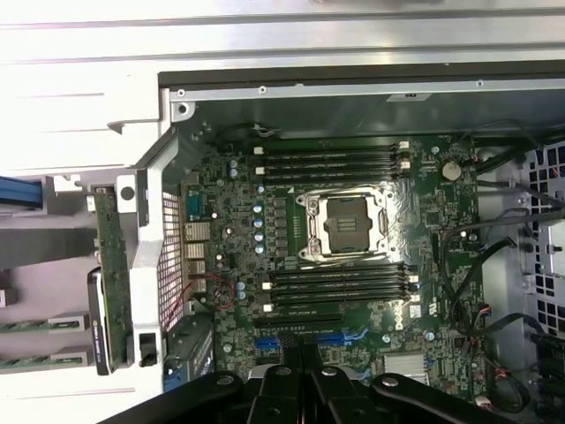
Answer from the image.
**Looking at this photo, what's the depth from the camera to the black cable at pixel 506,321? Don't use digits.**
Thirty-four centimetres

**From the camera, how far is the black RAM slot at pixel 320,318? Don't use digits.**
Thirty-six centimetres

